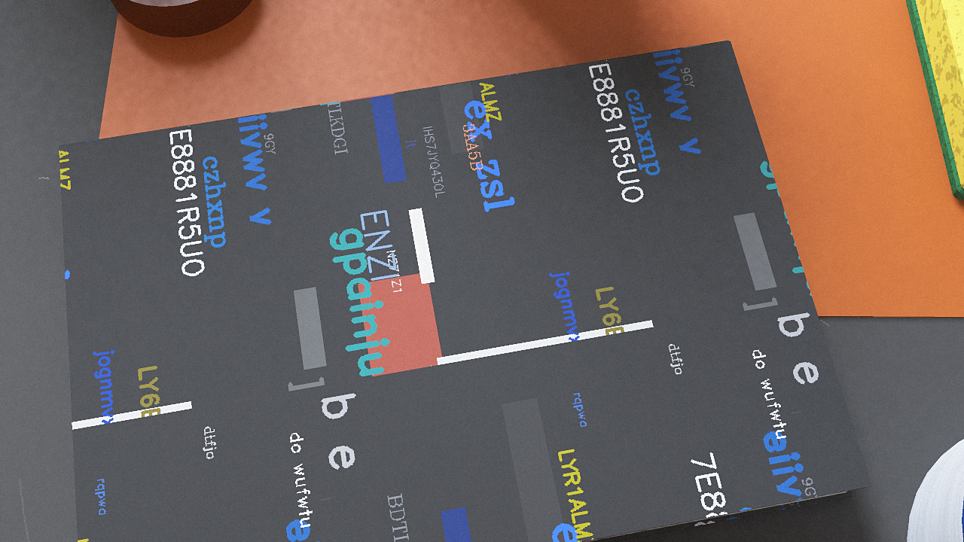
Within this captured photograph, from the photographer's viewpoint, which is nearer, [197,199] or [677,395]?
[677,395]

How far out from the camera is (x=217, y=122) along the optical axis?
0.360 meters

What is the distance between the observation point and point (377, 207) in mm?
349

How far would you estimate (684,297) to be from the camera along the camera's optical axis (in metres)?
0.338

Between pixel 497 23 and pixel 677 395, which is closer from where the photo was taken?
pixel 677 395

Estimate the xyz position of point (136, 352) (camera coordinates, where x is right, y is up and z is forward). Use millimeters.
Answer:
(-106, -25, 330)

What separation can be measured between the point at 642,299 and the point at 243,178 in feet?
0.444

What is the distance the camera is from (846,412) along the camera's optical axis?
1.066ft

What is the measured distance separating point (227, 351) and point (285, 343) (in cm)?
1.8

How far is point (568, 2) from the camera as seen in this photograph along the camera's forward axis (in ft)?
1.315

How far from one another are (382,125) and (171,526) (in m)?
0.144

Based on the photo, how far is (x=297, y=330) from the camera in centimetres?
33.3

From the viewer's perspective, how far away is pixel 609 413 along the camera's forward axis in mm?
324

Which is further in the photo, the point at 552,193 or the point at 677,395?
the point at 552,193

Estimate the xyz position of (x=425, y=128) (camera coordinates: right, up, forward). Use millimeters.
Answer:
(-19, 48, 360)

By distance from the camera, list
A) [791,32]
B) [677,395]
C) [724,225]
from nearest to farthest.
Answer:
[677,395] < [724,225] < [791,32]

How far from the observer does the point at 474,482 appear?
316 millimetres

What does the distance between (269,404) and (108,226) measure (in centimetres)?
8.1

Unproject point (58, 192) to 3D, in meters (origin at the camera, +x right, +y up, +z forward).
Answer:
(-0.147, 0.027, 0.371)

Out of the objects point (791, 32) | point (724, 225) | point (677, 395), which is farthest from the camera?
point (791, 32)

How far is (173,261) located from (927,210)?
0.254 metres

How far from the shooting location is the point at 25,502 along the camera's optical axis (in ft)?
1.091

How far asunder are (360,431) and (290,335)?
0.038 metres
